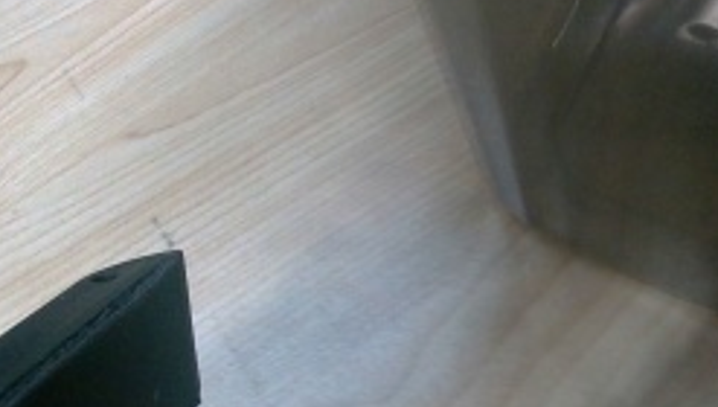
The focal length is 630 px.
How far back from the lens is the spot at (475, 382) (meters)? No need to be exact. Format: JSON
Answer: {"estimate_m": 0.14}
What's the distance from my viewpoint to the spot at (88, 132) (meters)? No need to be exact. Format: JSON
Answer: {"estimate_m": 0.20}
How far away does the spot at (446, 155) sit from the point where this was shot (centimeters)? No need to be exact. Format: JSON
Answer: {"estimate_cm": 17}
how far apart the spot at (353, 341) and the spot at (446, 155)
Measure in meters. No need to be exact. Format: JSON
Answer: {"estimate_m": 0.05}
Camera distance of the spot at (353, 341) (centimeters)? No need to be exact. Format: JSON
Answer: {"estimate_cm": 15}
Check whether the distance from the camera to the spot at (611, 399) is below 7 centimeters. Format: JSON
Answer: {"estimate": false}
